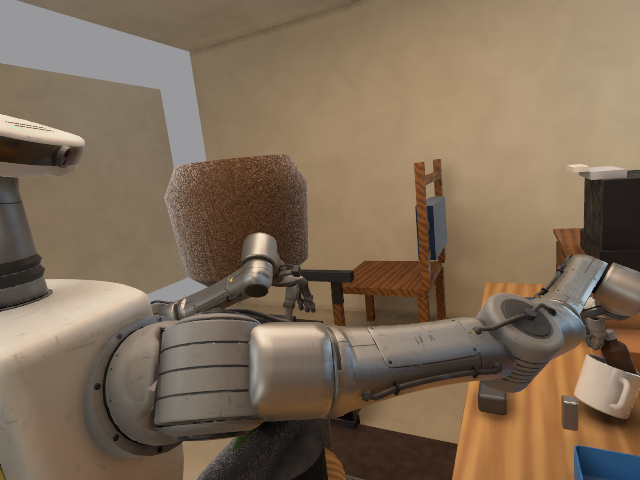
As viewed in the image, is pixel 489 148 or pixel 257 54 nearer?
pixel 489 148

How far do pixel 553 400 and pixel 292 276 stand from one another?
0.673 metres

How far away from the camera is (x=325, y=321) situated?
11.440ft

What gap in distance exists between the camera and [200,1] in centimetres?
277.8

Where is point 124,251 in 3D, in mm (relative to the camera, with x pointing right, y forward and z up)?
(-2359, 4703, -139)

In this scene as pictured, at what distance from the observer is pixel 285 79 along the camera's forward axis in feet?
11.356

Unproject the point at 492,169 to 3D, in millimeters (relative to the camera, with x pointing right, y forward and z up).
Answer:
(1287, 2908, 526)

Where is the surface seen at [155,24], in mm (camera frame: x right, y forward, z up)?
(-1305, 3092, 1710)

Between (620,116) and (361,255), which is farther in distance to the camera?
(361,255)

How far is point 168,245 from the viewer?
5.311 meters

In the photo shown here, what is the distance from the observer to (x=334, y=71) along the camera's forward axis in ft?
10.692

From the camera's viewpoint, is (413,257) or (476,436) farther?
(413,257)

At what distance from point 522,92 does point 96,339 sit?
308.0 cm

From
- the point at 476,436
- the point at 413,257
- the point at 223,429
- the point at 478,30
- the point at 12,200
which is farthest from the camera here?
the point at 413,257

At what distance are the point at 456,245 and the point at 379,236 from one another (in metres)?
0.640

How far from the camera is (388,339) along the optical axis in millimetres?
433

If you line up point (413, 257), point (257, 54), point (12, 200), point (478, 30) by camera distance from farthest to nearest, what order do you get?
point (257, 54) → point (413, 257) → point (478, 30) → point (12, 200)

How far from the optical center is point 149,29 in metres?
3.178

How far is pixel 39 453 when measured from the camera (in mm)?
316

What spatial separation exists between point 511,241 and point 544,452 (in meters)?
2.460

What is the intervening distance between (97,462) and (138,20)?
11.289 feet

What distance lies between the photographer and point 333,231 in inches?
140.83

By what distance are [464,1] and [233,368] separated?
3.205 m
